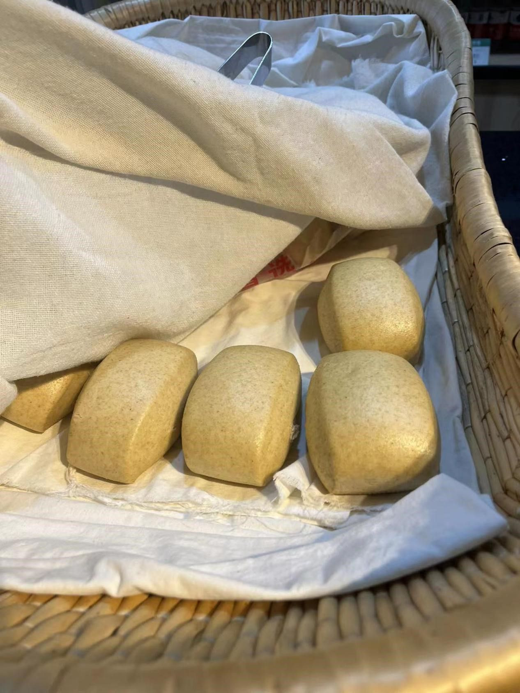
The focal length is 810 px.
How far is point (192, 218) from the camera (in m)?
0.489
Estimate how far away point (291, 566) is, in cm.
38.5
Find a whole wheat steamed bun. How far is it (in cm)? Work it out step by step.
Position in the image: (130, 410)
Endpoints: (88, 472), (175, 344)
Apparent size = √((175 − 88)² + (472 − 344)²) = 155 px
Physical size ≈ 8.5 cm
Distance = focal length × physical size ÷ apparent size = 810 × 8.5 ÷ 155 = 44.4 cm
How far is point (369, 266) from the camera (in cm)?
50.8
